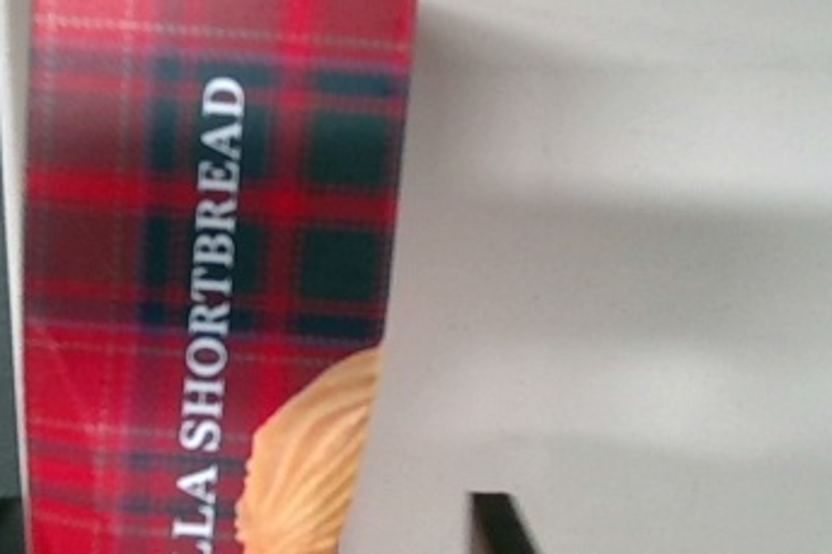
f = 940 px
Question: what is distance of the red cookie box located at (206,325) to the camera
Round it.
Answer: 0.10 metres.

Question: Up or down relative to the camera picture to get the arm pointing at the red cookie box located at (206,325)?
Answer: Up.

